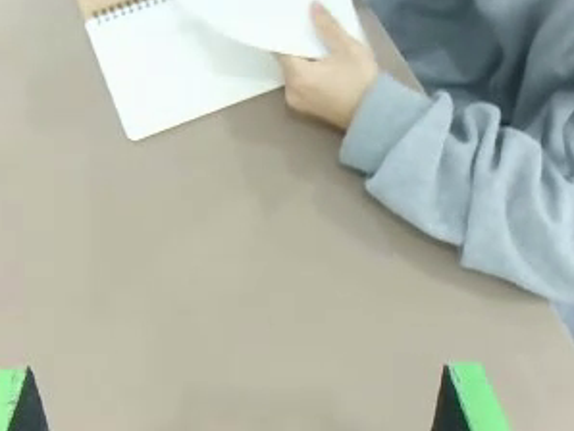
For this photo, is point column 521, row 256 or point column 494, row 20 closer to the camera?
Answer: Point column 521, row 256, it seems.
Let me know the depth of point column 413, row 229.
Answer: Roughly 59.9 centimeters from the viewpoint.
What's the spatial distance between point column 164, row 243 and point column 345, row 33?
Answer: Straight line: 23.7 centimeters.
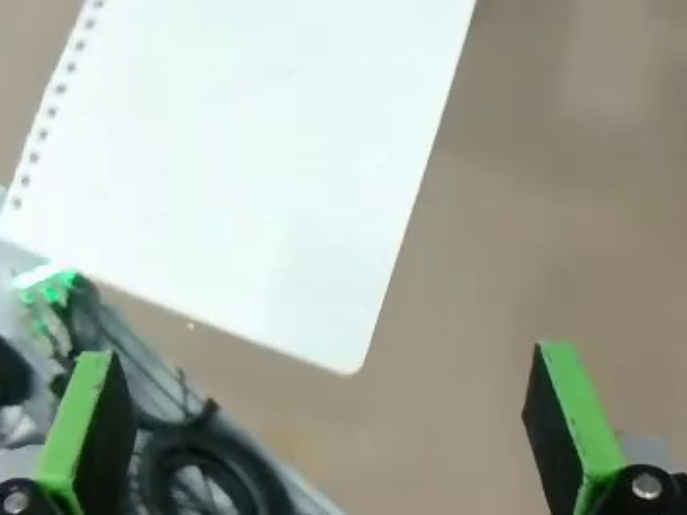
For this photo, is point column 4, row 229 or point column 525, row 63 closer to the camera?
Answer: Point column 4, row 229, it seems.
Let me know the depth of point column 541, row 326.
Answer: Roughly 39.0 centimeters from the viewpoint.
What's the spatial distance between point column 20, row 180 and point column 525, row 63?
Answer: Straight line: 25.3 centimeters.
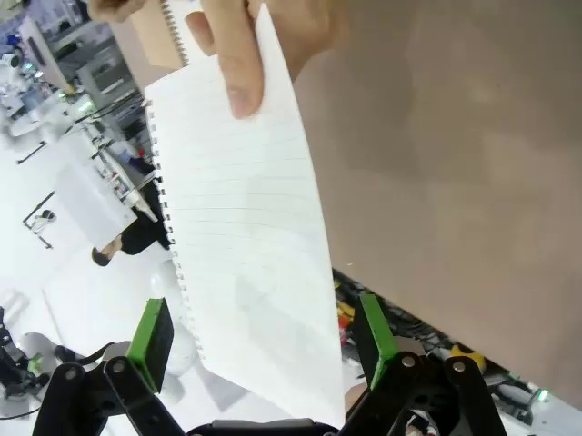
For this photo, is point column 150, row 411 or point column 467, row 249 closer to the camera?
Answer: Point column 150, row 411, it seems.
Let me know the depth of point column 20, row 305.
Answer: Roughly 271.5 centimeters from the viewpoint.
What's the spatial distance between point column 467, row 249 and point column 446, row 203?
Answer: Straight line: 5.9 centimeters.
